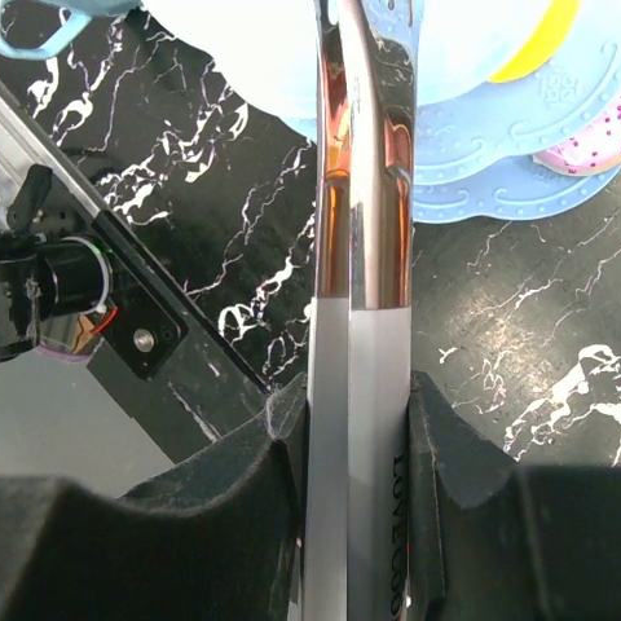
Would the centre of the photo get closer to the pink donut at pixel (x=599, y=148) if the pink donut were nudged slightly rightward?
no
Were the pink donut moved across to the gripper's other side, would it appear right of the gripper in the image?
no
